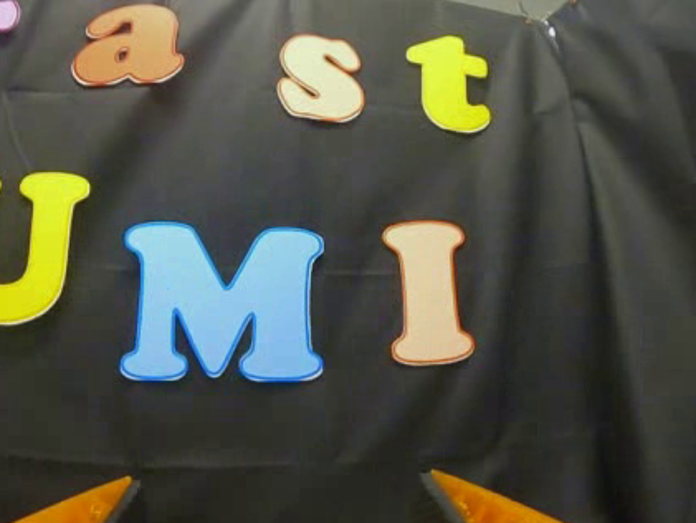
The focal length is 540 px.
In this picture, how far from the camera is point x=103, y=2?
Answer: Point x=103, y=2 sits about 96.1 centimeters away.
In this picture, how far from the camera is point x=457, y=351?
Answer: Point x=457, y=351 sits about 95.9 centimeters away.
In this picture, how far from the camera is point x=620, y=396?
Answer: Point x=620, y=396 sits about 84.7 centimeters away.
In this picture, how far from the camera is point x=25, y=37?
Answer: Point x=25, y=37 sits about 88.6 centimeters away.
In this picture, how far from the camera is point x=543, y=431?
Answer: Point x=543, y=431 sits about 91.1 centimeters away.
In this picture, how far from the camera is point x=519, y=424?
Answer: Point x=519, y=424 sits about 93.1 centimeters away.
